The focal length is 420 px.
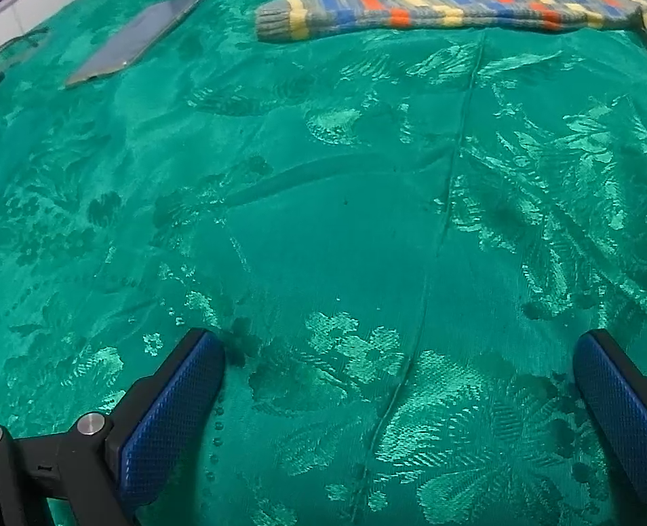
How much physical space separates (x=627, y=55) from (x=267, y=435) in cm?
22.3

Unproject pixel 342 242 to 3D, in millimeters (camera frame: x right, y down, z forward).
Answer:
(5, -6, 115)

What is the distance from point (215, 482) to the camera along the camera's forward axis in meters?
0.09

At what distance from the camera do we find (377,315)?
0.10 metres

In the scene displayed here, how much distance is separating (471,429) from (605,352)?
34 mm

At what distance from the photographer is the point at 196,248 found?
0.405ft

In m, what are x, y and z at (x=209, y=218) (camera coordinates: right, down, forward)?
(-0.037, -0.013, 0.129)

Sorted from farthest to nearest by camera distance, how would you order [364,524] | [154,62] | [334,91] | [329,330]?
1. [154,62]
2. [334,91]
3. [329,330]
4. [364,524]

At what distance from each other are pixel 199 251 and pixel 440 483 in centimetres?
9.1

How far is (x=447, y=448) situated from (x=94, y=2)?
57.7cm

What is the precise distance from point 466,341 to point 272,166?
0.09 m

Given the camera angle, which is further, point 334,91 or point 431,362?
point 334,91

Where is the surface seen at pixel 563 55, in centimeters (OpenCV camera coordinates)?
(10.9, -9.6, 15.2)

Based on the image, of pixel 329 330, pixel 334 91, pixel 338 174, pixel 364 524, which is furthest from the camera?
pixel 334 91

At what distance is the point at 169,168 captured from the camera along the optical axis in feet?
0.49

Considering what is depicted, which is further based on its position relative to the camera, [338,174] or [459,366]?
[338,174]

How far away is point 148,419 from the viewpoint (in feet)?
0.24

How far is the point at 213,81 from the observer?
0.19m

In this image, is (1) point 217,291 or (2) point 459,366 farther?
(1) point 217,291

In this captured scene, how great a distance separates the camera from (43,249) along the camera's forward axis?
0.440 ft

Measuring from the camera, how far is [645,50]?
0.15 m

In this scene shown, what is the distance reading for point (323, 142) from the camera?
0.14 meters

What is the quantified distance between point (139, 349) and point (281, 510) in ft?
0.18
